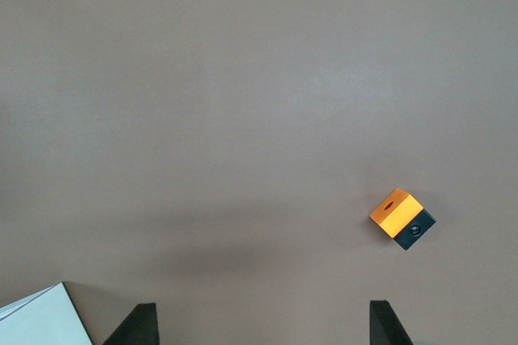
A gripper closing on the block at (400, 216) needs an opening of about 0.09 meters.
